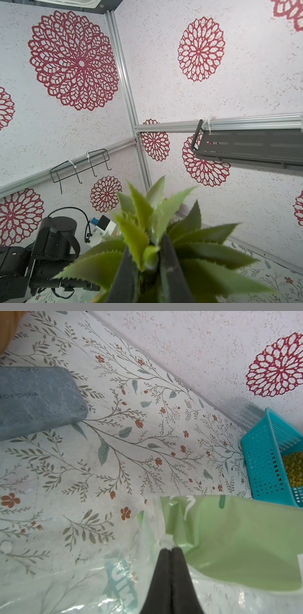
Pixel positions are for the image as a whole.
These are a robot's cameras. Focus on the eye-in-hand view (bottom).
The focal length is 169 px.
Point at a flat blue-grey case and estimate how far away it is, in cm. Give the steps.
Pixel: (4, 407)
Edges: (14, 366), (16, 437)
Size in the image = √((16 - 14)² + (437 - 366)²) = 71 px
Physical size ≈ 7.6 cm
Distance from the camera = focal length × physical size / size in the image = 169 × 7.6 / 71 = 18.1 cm
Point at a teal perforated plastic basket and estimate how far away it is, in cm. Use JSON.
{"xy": [265, 465], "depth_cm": 44.6}
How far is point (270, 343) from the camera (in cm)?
38.2
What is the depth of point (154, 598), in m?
0.06
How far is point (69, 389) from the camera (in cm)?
22.4
